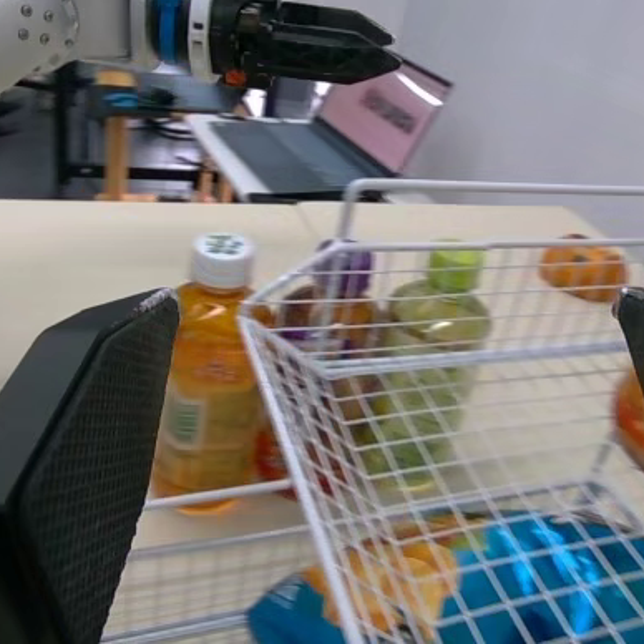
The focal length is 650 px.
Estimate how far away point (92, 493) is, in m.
0.07
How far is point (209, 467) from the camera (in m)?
0.35
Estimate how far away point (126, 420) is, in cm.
7.8
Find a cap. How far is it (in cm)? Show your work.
Position in the image: (223, 258)
Opposite edges: (191, 262), (253, 262)
Size in the image = 253 - 191 = 62 px
Actual size ≈ 2.9 cm
Distance = focal length · actual size / size in the image = 650 · 2.9 / 62 = 30.4 cm
